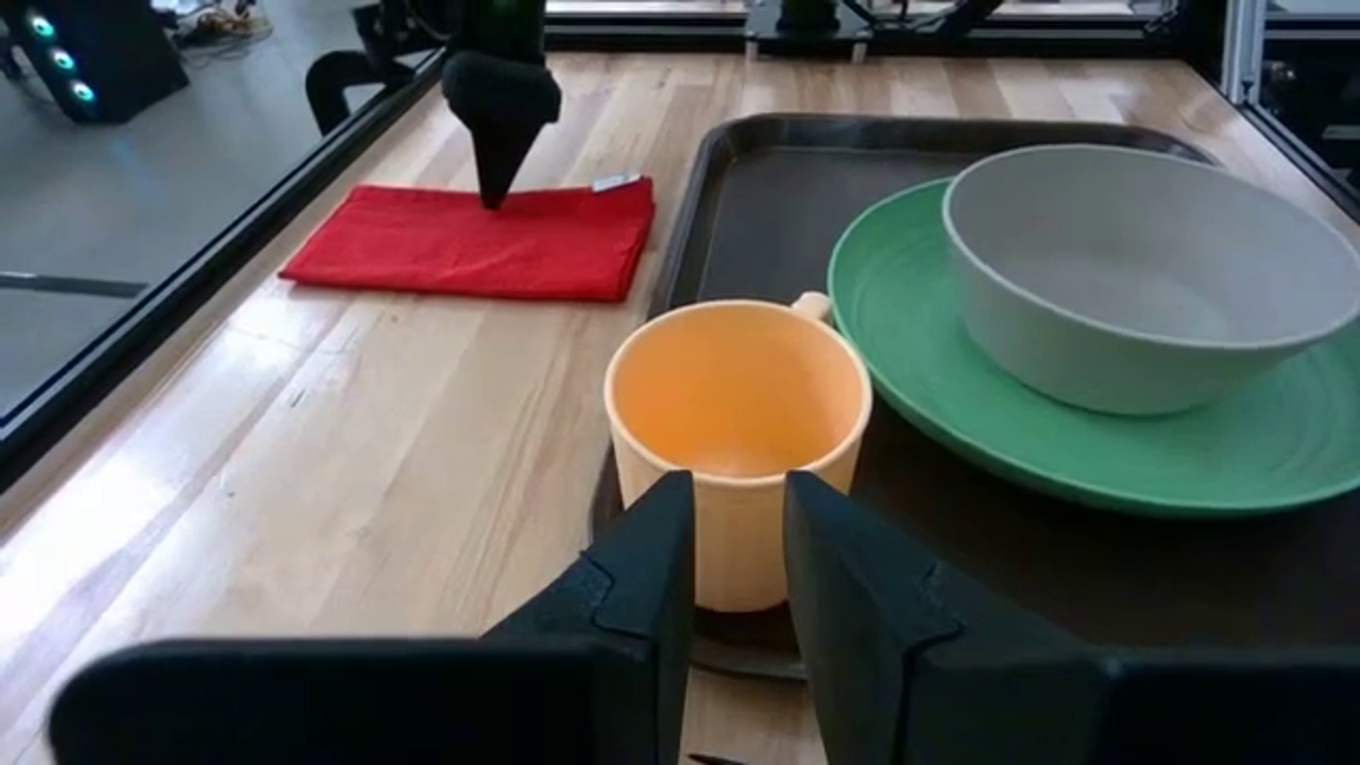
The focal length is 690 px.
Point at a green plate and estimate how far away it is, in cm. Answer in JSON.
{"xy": [1254, 455], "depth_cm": 29.2}
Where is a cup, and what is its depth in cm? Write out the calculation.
Location: (738, 394)
Edge pixels: (721, 301), (775, 605)
Apparent span = √((775 − 721)² + (605 − 301)²) = 309 px
Real span ≈ 11.1 cm
Distance from the camera = focal length × real span ÷ apparent span = 690 × 11.1 ÷ 309 = 24.8 cm
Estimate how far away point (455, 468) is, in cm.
32.2
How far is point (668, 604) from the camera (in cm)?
7.3
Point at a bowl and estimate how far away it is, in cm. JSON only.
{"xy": [1150, 277], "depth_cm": 37.2}
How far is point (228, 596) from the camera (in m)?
0.277
